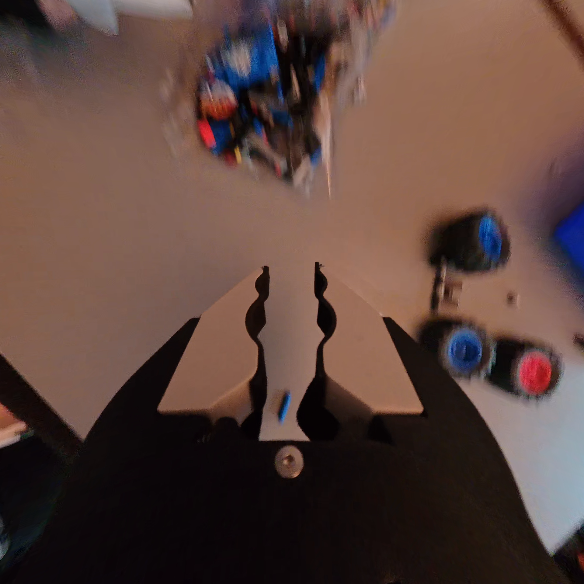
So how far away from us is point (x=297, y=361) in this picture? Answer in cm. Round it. 21 cm
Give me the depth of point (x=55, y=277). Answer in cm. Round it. 19 cm
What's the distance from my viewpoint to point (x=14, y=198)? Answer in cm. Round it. 19 cm
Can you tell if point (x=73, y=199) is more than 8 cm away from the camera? yes
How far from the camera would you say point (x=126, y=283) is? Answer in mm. 200 mm
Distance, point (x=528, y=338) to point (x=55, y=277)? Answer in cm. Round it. 42 cm
